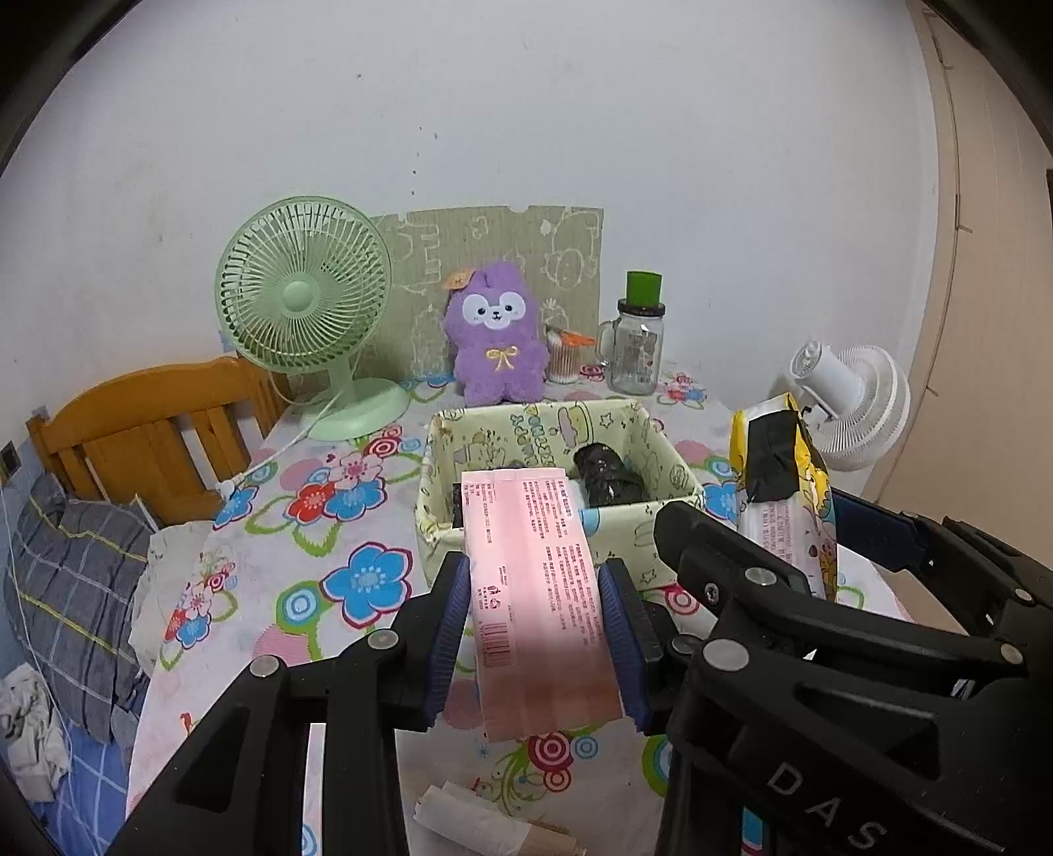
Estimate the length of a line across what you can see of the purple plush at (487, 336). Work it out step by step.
Real size ≈ 12.9 cm
Opposite edges: (451, 343), (537, 327)
Size in pixels = √((537 - 451)² + (343 - 327)²) = 87 px
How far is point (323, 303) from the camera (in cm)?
37.7
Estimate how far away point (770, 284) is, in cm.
67.6
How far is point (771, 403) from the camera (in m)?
0.12
